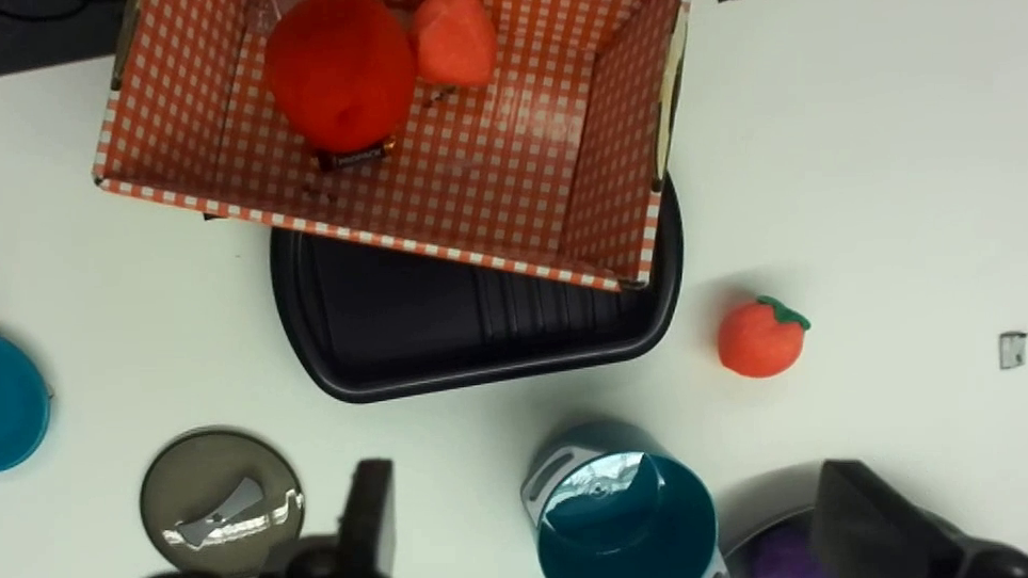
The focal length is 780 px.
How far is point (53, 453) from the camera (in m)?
0.535
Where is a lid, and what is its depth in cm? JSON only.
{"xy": [221, 499], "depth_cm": 54.8}
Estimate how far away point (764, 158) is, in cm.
51.1
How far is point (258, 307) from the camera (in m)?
0.518
